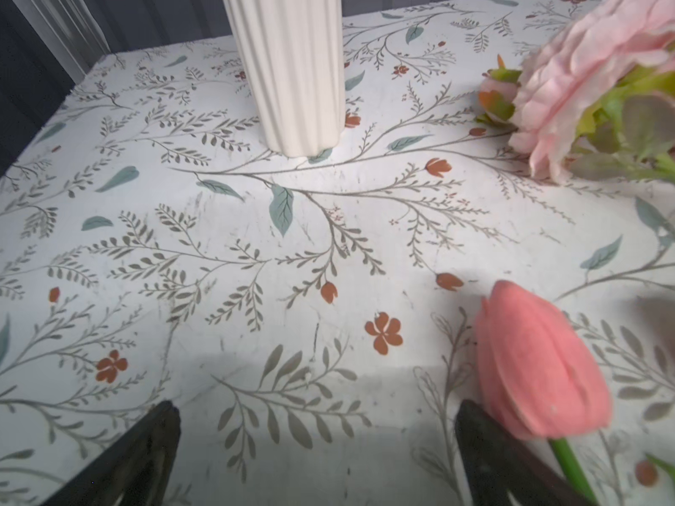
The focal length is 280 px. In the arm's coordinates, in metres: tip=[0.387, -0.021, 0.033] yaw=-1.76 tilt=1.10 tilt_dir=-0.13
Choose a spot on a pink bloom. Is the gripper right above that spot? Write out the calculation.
Pink bloom: pixel (544, 388)
Spot straight below the gripper: (320, 422)
Offset right in the picture ≈ 0.068 m
Offset up in the picture ≈ 0.003 m
Picture right, in the arm's axes = (cos(yaw), sin(yaw)) = (cos(-1.76), sin(-1.76)) = (-0.188, -0.982)
Picture up, in the arm's axes = (-sin(yaw), cos(yaw)) = (0.982, -0.188)
Move = offset right × picture right + offset up × picture up = 0.068 × (-0.188, -0.982) + 0.003 × (0.982, -0.188) = (-0.010, -0.067) m
New position = tip + move = (0.387, -0.021) + (-0.010, -0.067) = (0.377, -0.088) m
Distance to move = √((-0.010)² + (-0.067)²) = 0.068 m
Lined up (within 0.02 m)? 0.068 ≥ 0.02, so no
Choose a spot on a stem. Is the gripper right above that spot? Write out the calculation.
Stem: pixel (566, 458)
Spot straight below the gripper: (320, 422)
Offset right in the picture ≈ 0.081 m
Offset up in the picture ≈ -0.012 m
Picture right, in the arm's axes = (cos(yaw), sin(yaw)) = (cos(-1.76), sin(-1.76)) = (-0.188, -0.982)
Picture up, in the arm's axes = (-sin(yaw), cos(yaw)) = (0.982, -0.188)
Move = offset right × picture right + offset up × picture up = 0.081 × (-0.188, -0.982) + (-0.012) × (0.982, -0.188) = (-0.027, -0.077) m
New position = tip + move = (0.387, -0.021) + (-0.027, -0.077) = (0.360, -0.098) m
Distance to move = √((-0.027)² + (-0.077)²) = 0.082 m
Lined up (within 0.02 m)? 0.082 ≥ 0.02, so no
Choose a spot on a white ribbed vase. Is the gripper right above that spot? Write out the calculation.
White ribbed vase: pixel (287, 34)
Spot straight below the gripper: (320, 422)
Offset right in the picture ≈ -0.004 m
Offset up in the picture ≈ 0.146 m
Picture right, in the arm's axes = (cos(yaw), sin(yaw)) = (cos(-1.76), sin(-1.76)) = (-0.188, -0.982)
Picture up, in the arm's axes = (-sin(yaw), cos(yaw)) = (0.982, -0.188)
Move = offset right × picture right + offset up × picture up = -0.004 × (-0.188, -0.982) + 0.146 × (0.982, -0.188) = (0.144, -0.024) m
New position = tip + move = (0.387, -0.021) + (0.144, -0.024) = (0.531, -0.045) m
Distance to move = √(0.144² + (-0.024)²) = 0.146 m
Lined up (within 0.02 m)? 0.146 ≥ 0.02, so no
